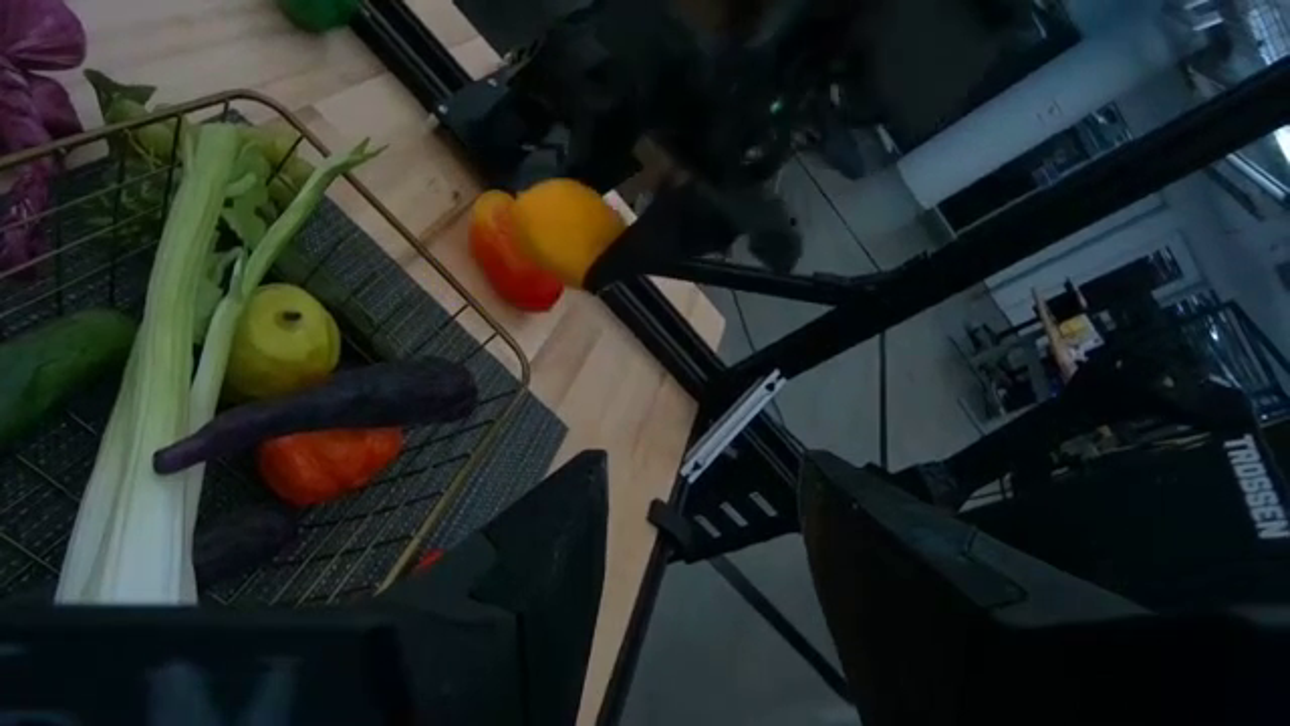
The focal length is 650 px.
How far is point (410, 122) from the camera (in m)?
0.617
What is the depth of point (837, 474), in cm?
9.3
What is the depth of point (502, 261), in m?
0.577
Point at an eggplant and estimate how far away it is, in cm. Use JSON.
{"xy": [347, 402], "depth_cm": 32.4}
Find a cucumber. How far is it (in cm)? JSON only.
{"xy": [61, 355], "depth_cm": 29.9}
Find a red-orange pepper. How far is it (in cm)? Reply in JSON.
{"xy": [319, 464], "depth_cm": 34.5}
